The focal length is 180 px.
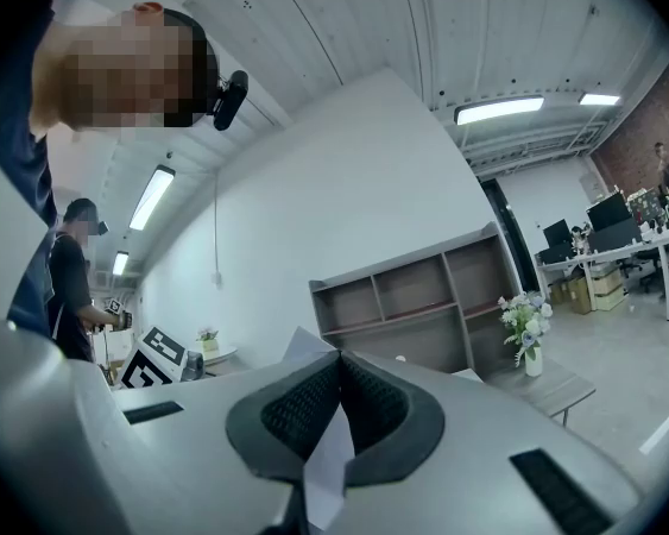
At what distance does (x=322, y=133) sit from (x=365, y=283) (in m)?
1.13

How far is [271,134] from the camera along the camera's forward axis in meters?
1.41

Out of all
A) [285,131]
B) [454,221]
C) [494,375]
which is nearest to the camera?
[494,375]

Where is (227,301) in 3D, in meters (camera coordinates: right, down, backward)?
(-0.882, 0.279, -1.360)

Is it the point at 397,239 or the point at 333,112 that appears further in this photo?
the point at 333,112

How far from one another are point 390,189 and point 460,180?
37.9 centimetres

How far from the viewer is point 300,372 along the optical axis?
81mm

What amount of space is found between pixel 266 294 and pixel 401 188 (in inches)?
41.69

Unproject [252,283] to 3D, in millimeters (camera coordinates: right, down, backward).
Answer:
(-596, 117, -1248)

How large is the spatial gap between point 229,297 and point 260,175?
41.09 inches

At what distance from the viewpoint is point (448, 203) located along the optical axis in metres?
0.77

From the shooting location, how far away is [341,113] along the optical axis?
1111 millimetres

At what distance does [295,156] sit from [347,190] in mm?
588

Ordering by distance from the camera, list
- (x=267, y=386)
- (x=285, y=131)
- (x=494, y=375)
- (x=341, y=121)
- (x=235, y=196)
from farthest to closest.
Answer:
(x=235, y=196) → (x=285, y=131) → (x=341, y=121) → (x=494, y=375) → (x=267, y=386)

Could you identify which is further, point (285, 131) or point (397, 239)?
point (285, 131)

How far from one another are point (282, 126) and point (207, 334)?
181.1cm

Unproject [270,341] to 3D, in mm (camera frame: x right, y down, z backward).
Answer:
(-434, 498, -1131)

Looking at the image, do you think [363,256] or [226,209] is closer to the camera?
[363,256]

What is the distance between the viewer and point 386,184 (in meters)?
0.92

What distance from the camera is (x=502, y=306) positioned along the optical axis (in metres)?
0.46

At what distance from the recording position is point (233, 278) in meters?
1.35

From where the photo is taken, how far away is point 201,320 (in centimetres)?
151.6

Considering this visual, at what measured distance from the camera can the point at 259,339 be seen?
1.17m
